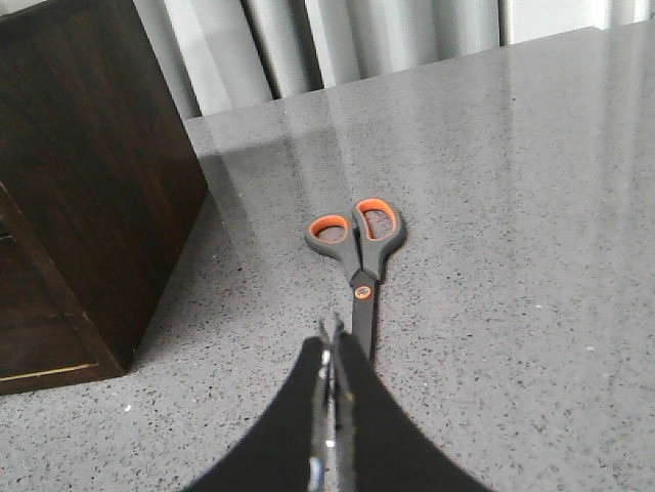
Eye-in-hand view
Input: The spot at <554, 473> — depth?
[a] 5.9 centimeters [b] 21.6 centimeters [c] 11.2 centimeters [d] 41.5 centimeters
Output: [b] 21.6 centimeters
Input: Say whether the spot at <60, 410> sits closer to the lens than the spot at <285, 251> does.
[a] No [b] Yes
Output: [b] Yes
Input: In terms of depth, which comes first from the camera: the spot at <118, 60> or the spot at <383, 135>?
[a] the spot at <118, 60> [b] the spot at <383, 135>
Output: [a] the spot at <118, 60>
Input: how far the spot at <285, 251> from the spot at <554, 473>
[a] 24.6 centimeters [b] 13.8 centimeters
Output: [a] 24.6 centimeters
Input: Where along the depth axis is the spot at <297, 156>, counting from the camera?
[a] 19.2 centimeters [b] 55.7 centimeters [c] 11.3 centimeters [d] 32.8 centimeters
Output: [b] 55.7 centimeters
Input: From the spot at <542, 442>, how far is the spot at <118, 60>?
[a] 78.9 centimeters [b] 36.7 centimeters [c] 363.2 centimeters [d] 169.2 centimeters
Output: [b] 36.7 centimeters
Input: The spot at <542, 442>: less than 54 centimeters from camera?
[a] Yes [b] No
Output: [a] Yes
